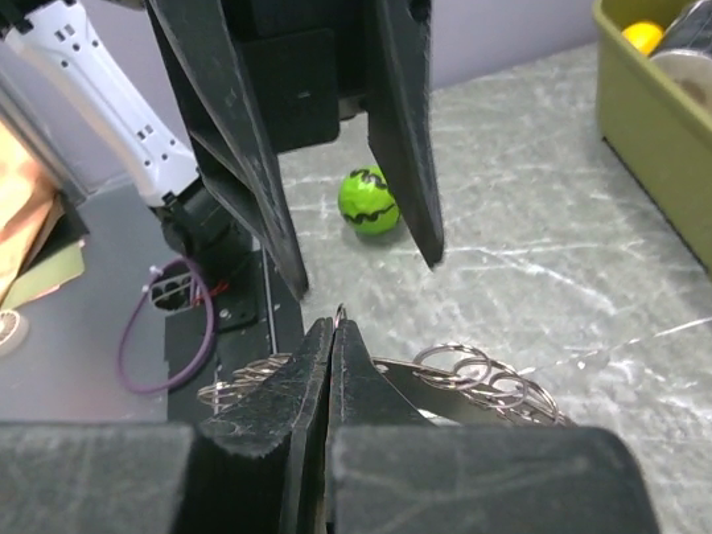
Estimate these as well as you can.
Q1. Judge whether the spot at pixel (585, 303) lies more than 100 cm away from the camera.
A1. nope

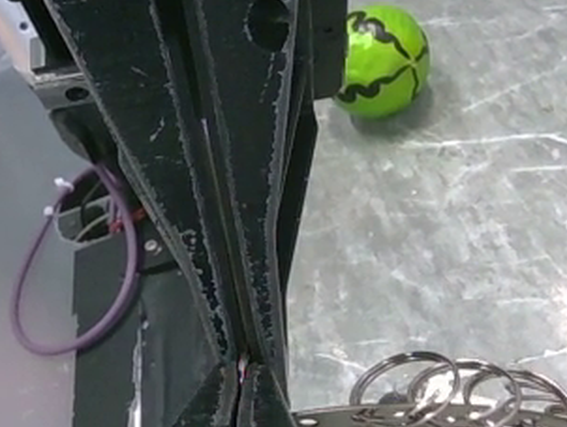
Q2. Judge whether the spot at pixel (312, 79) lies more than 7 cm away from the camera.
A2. yep

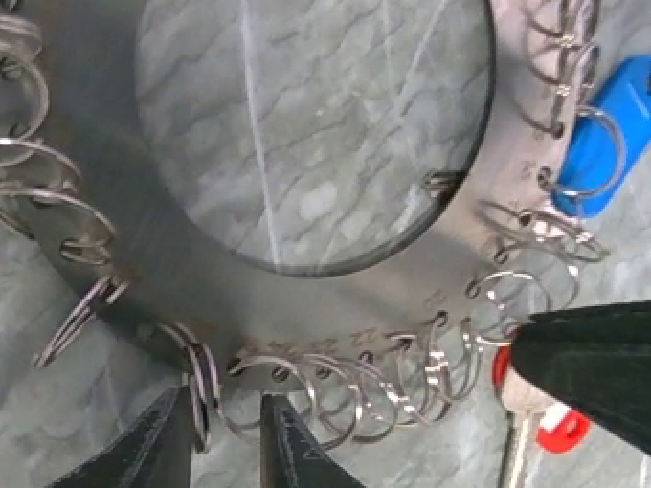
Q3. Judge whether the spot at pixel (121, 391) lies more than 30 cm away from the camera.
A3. nope

